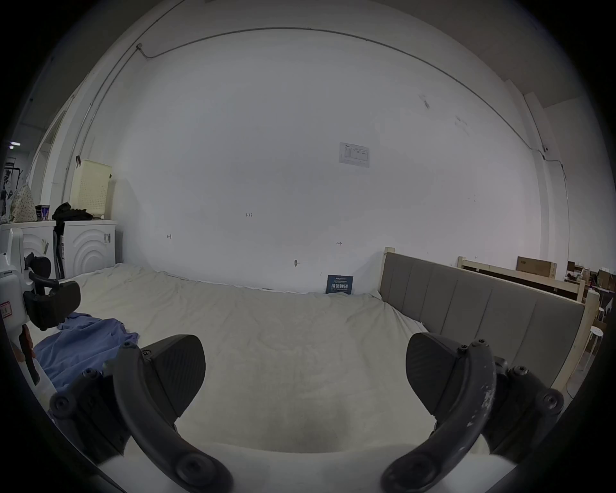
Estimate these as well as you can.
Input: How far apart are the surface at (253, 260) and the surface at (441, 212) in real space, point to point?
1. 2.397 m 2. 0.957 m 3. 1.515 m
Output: 3. 1.515 m
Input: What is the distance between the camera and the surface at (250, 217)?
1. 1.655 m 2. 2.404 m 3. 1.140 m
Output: 3. 1.140 m
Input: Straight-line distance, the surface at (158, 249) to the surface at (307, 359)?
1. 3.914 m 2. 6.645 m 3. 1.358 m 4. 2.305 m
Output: 3. 1.358 m
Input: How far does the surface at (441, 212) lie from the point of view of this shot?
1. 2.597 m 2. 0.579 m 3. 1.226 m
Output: 3. 1.226 m
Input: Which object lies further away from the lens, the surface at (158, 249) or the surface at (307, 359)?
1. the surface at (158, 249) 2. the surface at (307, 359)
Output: 1. the surface at (158, 249)
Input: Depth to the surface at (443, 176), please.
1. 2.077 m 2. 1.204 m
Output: 2. 1.204 m
